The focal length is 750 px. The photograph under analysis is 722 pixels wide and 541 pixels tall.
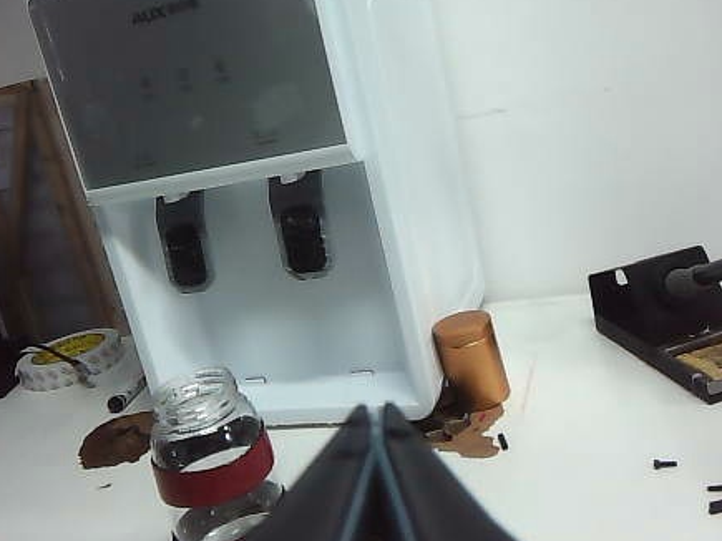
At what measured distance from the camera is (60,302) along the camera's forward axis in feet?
7.97

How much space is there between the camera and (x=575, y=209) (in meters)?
0.76

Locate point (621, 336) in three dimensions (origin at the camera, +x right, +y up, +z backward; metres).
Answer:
(0.219, -0.055, -0.640)

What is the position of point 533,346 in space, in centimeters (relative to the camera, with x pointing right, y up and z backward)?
(15.4, -6.7, -67.7)

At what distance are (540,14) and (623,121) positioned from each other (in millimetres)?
131

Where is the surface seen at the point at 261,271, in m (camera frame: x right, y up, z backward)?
(-0.083, -0.001, -0.631)

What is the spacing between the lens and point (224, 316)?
664 millimetres

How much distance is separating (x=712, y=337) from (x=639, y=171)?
0.686 feet

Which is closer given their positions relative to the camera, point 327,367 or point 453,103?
point 327,367

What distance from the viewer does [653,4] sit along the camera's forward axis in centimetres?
68.0

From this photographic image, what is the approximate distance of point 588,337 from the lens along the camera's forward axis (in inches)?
26.19

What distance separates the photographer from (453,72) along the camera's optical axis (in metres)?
0.75

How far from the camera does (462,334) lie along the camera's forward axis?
0.58m

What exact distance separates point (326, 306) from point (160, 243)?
0.15 metres

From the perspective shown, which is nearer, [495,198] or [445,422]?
[445,422]

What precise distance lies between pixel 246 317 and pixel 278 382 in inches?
2.48

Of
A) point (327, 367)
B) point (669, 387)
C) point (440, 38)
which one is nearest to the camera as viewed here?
point (669, 387)

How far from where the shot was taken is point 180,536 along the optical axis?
418mm

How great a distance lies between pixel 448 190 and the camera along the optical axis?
68.5cm

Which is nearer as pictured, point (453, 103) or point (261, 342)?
point (261, 342)

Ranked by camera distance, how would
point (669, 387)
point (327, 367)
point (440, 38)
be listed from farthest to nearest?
point (440, 38)
point (327, 367)
point (669, 387)

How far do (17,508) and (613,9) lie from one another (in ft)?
2.19

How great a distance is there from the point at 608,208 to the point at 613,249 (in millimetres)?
44
